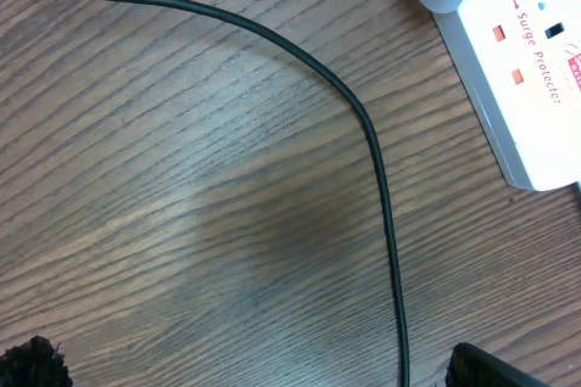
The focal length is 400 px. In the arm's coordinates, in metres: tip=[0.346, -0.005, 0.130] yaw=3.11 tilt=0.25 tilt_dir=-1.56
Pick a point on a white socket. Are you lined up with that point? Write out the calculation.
White socket: at (547, 85)
Spot straight below the gripper: (260, 235)
Offset right in the picture ≈ 0.136 m
Offset up in the picture ≈ 0.081 m
Picture right, in the arm's axes = (cos(yaw), sin(yaw)) = (cos(3.11), sin(3.11)) = (-1.000, 0.032)
Picture up, in the arm's axes = (-sin(yaw), cos(yaw)) = (-0.032, -1.000)
Move = offset right × picture right + offset up × picture up = 0.136 × (-1.000, 0.032) + 0.081 × (-0.032, -1.000) = (-0.139, -0.077) m
New position = tip + move = (0.346, -0.005) + (-0.139, -0.077) = (0.207, -0.082) m
Distance to move = √((-0.139)² + (-0.077)²) = 0.159 m
Lined up (within 0.02 m)? 0.159 ≥ 0.02, so no
